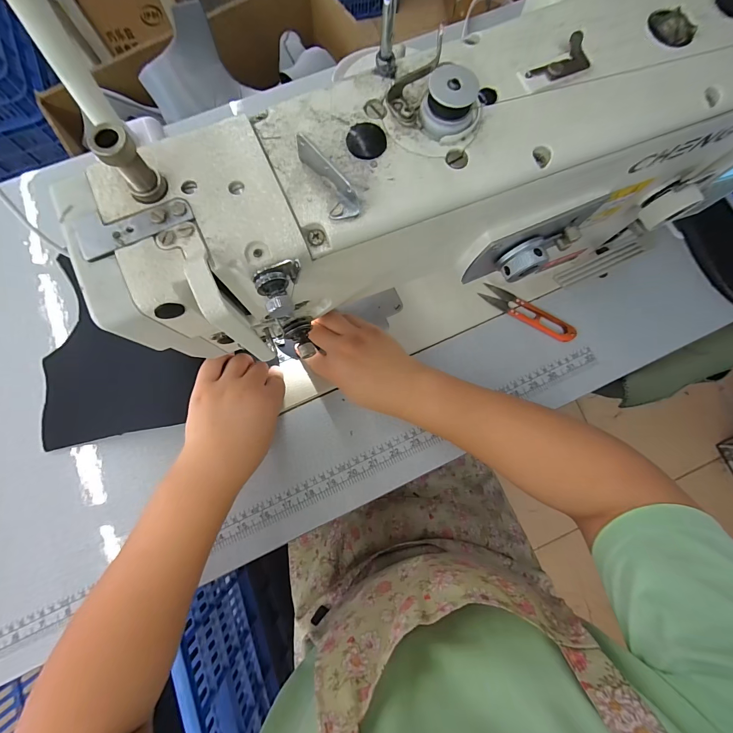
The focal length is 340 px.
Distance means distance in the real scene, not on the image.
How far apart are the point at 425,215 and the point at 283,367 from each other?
0.823 feet

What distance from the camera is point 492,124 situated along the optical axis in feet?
0.595

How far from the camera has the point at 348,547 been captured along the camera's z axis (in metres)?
0.515

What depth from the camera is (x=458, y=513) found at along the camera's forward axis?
1.662 feet

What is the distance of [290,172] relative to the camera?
173mm

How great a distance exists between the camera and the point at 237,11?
2.292ft

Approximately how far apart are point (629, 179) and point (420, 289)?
0.211 m

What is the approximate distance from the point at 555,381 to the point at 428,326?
0.160 metres

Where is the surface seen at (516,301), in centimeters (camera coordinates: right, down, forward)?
(18.2, -7.9, 40.9)

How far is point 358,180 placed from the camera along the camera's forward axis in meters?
0.174

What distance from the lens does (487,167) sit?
18.0 cm

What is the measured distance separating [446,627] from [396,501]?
259 mm

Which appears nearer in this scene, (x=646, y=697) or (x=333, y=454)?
(x=646, y=697)

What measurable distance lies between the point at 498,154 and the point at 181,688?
0.689m

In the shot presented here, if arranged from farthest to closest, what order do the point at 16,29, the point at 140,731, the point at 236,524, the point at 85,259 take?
the point at 16,29 > the point at 236,524 > the point at 140,731 > the point at 85,259

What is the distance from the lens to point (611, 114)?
0.190m

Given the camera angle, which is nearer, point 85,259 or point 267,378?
point 85,259

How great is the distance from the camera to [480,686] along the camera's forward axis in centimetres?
22.3

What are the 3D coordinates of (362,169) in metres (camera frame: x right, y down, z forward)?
(-0.002, -0.102, 0.175)

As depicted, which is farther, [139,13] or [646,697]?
[139,13]

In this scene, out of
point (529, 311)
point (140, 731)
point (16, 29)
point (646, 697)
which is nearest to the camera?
point (646, 697)

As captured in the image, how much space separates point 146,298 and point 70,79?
0.095 m

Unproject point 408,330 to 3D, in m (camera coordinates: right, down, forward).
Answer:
(0.050, -0.043, 0.400)
